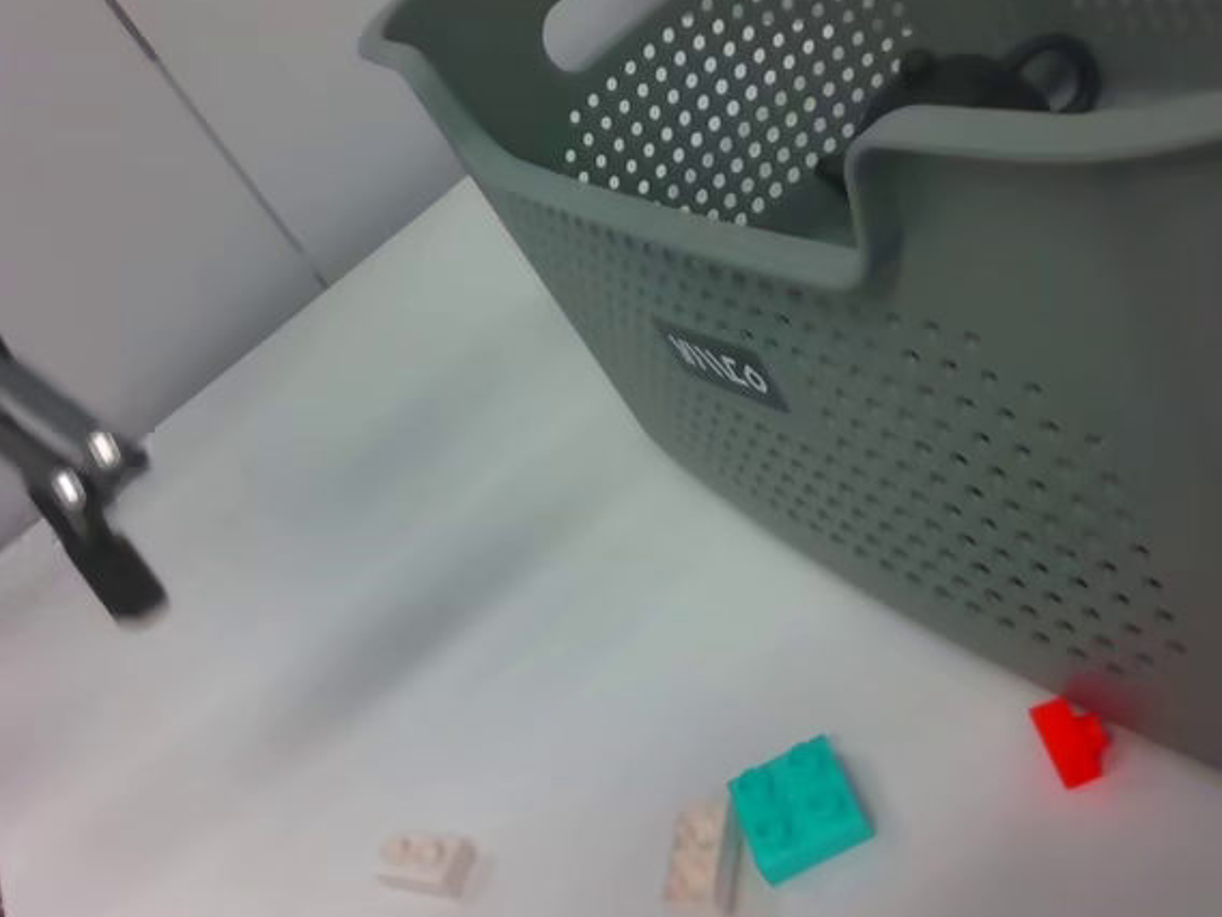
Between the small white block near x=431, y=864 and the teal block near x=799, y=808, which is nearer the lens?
the teal block
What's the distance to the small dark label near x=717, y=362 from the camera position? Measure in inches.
14 inches
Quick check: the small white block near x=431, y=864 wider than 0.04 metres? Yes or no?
no
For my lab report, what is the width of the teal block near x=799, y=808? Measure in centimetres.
3 centimetres
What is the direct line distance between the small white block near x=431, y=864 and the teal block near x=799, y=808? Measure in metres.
0.13 metres
